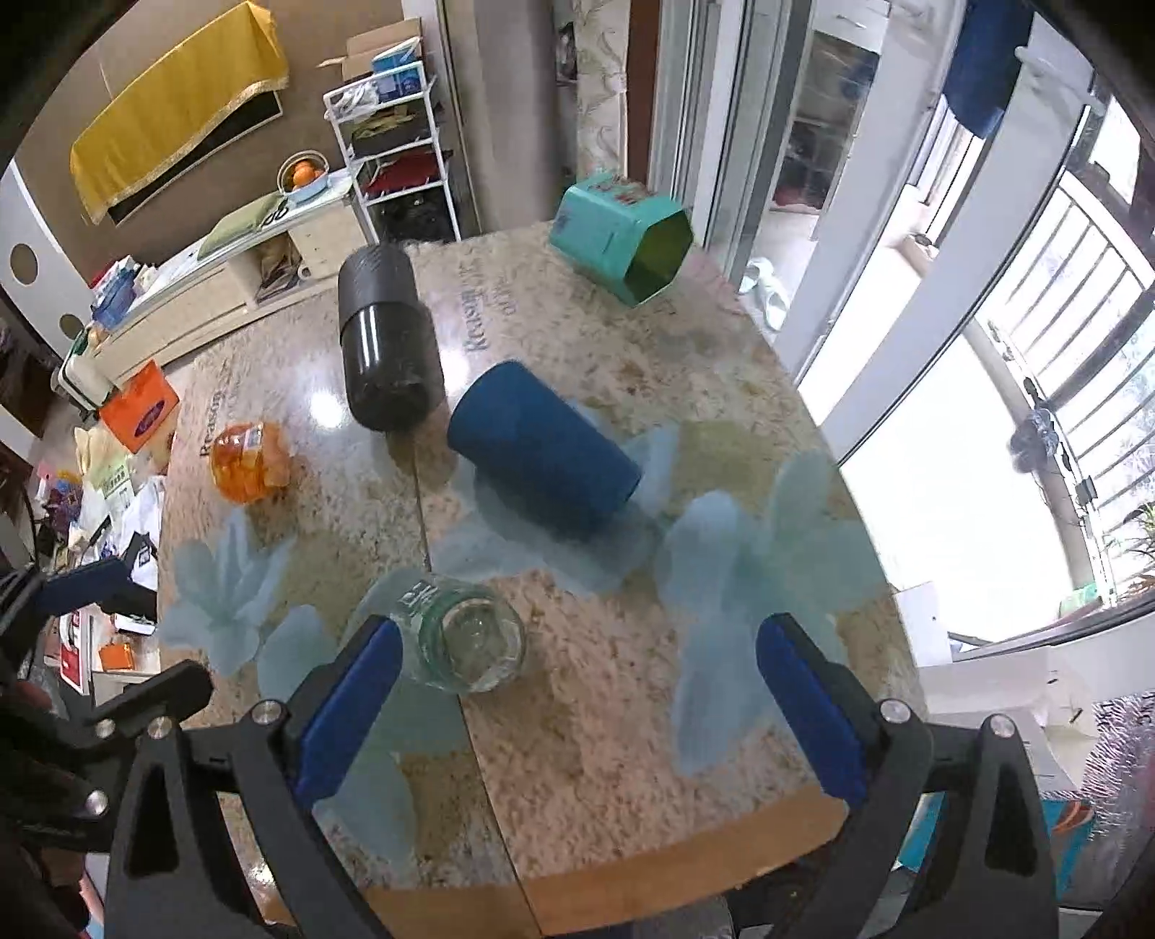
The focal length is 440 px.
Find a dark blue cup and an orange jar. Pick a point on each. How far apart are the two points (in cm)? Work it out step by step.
Dark blue cup: pixel (523, 438), depth ≈ 26.0 cm
Orange jar: pixel (250, 454), depth ≈ 27.3 cm
Difference in the image plane ≈ 22.3 cm
Depth difference = 27.3 − 26.0 = 1.3 cm
Distance = √(difference in the image plane² + depth difference²) = √(22.3² + 1.3²) = 22.3 cm
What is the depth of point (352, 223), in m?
1.209
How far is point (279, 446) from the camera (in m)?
0.309
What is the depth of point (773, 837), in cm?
21.2
